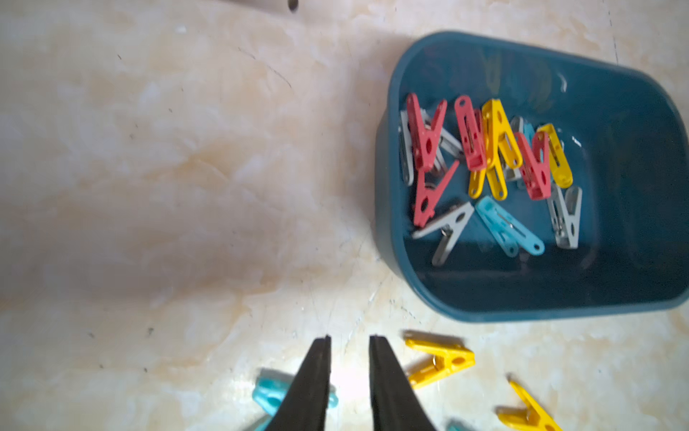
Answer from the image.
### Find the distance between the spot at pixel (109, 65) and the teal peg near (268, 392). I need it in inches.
About 9.2 inches.

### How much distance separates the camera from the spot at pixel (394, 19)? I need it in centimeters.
About 22.1 centimeters.

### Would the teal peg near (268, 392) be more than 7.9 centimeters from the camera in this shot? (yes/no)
Yes.

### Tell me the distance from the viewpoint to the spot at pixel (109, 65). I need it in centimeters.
About 16.8 centimeters.

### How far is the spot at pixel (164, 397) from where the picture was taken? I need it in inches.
About 6.0 inches.

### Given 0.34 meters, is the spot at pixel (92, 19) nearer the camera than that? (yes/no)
Yes.

